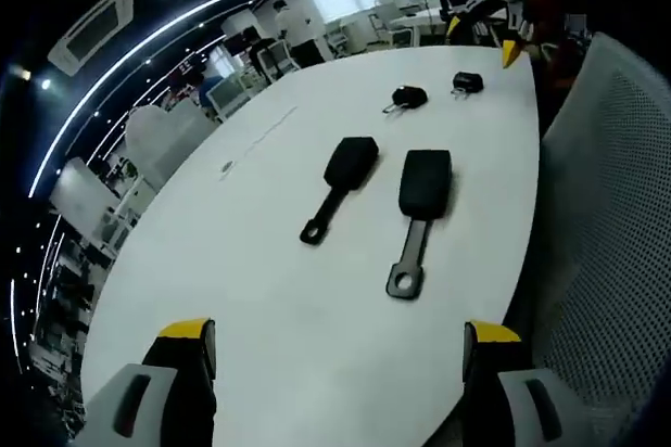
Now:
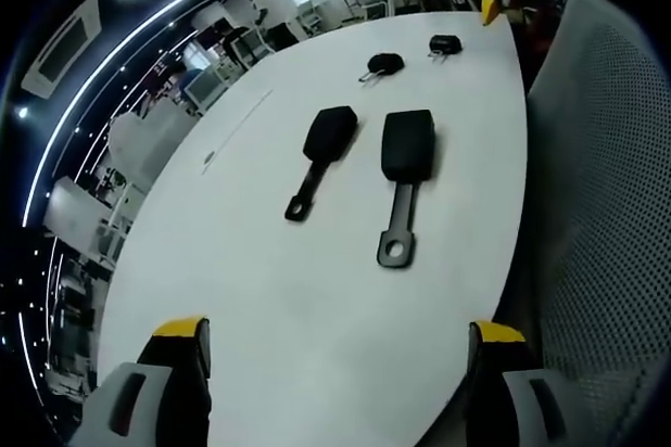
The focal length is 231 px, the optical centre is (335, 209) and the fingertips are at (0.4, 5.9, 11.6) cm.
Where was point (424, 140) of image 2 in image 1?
[442, 181]
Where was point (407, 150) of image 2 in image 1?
[425, 189]
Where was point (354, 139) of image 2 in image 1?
[374, 170]
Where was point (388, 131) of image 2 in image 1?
[408, 168]
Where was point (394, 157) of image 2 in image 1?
[412, 194]
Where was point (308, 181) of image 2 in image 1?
[326, 207]
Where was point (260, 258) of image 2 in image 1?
[271, 275]
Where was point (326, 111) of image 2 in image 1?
[349, 139]
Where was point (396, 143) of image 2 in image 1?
[415, 181]
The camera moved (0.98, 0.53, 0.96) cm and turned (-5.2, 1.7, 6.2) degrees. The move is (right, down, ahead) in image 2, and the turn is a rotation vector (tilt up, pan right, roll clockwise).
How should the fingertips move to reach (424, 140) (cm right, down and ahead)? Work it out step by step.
In image 1: (442, 181)
Lens distortion: small
Corrected for the turn = (442, 181) rotated by (5.2, -1.7, -6.2) degrees = (431, 149)
Parallax in y = 149 − 140 = 9 px, too small to triangulate
Depth by eye ≈ 18.7 cm
Right of the camera ≈ 7.9 cm
Down from the camera ≈ -6.1 cm
From the fingertips = (right, down, depth) − fingertips = (7.9, -6.1, 18.7) − (0.4, 5.9, 11.6) = (7.5, -12.0, 7.1) cm
Would closing now pinch that exact spot? no
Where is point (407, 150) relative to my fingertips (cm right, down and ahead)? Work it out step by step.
In image 1: (425, 189)
Lens distortion: small
Corrected for the turn = (425, 189) rotated by (5.2, -1.7, -6.2) degrees = (415, 159)
Parallax in y = 159 − 150 = 9 px, too small to triangulate
Depth by eye ≈ 19.2 cm
Right of the camera ≈ 6.3 cm
Down from the camera ≈ -5.3 cm
From the fingertips = (right, down, depth) − fingertips = (6.3, -5.3, 19.2) − (0.4, 5.9, 11.6) = (5.9, -11.2, 7.6) cm
Would closing now pinch that exact spot? no
